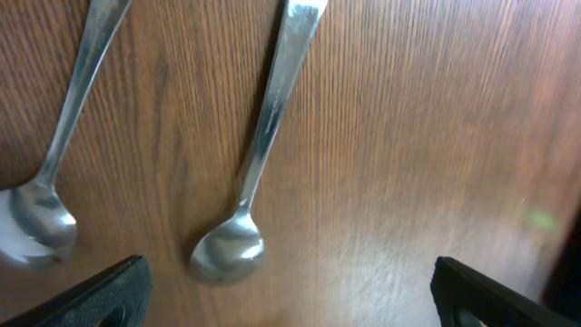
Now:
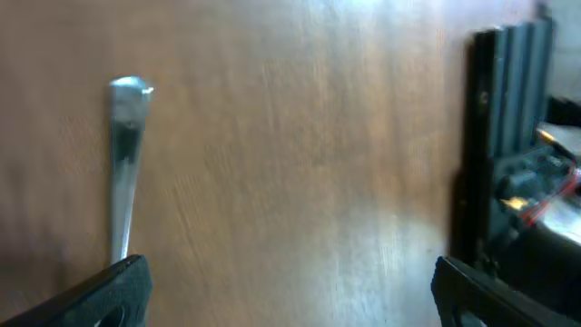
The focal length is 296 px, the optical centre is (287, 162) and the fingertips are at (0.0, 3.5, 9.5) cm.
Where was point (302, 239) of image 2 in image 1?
[426, 205]
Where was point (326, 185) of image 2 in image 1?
[469, 149]
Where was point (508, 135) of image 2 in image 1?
out of view
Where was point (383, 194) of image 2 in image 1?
[521, 171]
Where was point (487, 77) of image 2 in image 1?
out of view
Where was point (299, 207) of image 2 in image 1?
[434, 169]
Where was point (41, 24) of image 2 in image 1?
out of view
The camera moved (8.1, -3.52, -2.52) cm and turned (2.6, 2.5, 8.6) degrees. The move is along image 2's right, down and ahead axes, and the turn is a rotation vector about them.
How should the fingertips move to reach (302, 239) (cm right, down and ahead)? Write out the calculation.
Match in image 1: (426, 205)
Lens distortion: small
Corrected for the turn = (426, 205) rotated by (-2.6, -2.5, -8.6) degrees = (417, 198)
Parallax in x = 417 - 302 = 115 px
Pixels from centre = 417 - 287 = 130 px
Depth = (focal length * move right - pixels from centre * move ahead) / parallax = (296 * 8.1 - 130 * (-2.52)) / 115 = (2397.6 - (-327.6)) / 115 = 2725.2 / 115 = 23.7 cm
Right of the camera = (x - centre x) * depth / focal length = (302 - 287) * 23.7 / 296 = 1.2 cm
Down from the camera = (y - centre y) * depth / focal length = (239 - 162) * 23.7 / 296 = 6.2 cm
Offset = (right, down, depth) - fingertips = (1.2, 6.2, 23.7) - (0.0, 3.5, 9.5) = (1.2, 2.7, 14.2) cm
If I closed now, would that point be between the fingertips? no
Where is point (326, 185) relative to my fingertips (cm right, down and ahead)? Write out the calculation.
Match in image 1: (469, 149)
Lens distortion: small
Corrected for the turn = (469, 149) rotated by (-2.6, -2.5, -8.6) degrees = (448, 137)
Parallax in x = 448 - 326 = 122 px
Pixels from centre = 448 - 287 = 161 px
Depth = (focal length * move right - pixels from centre * move ahead) / parallax = (296 * 8.1 - 161 * (-2.52)) / 122 = (2397.6 - (-405.72)) / 122 = 2803.32 / 122 = 23.0 cm
Right of the camera = (x - centre x) * depth / focal length = (326 - 287) * 23.0 / 296 = 3.0 cm
Down from the camera = (y - centre y) * depth / focal length = (185 - 162) * 23.0 / 296 = 1.8 cm
Offset = (right, down, depth) - fingertips = (3.0, 1.8, 23.0) - (0.0, 3.5, 9.5) = (3.0, -1.7, 13.5) cm
If I closed now, would that point be between the fingertips? no
